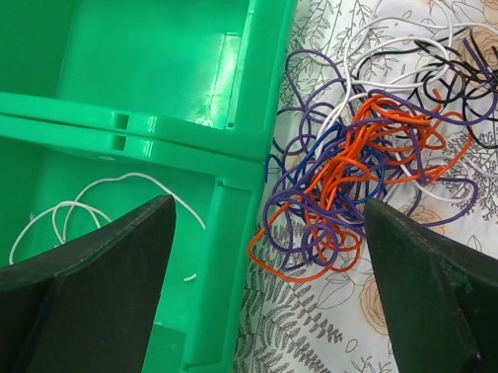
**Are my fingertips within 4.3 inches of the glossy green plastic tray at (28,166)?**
No.

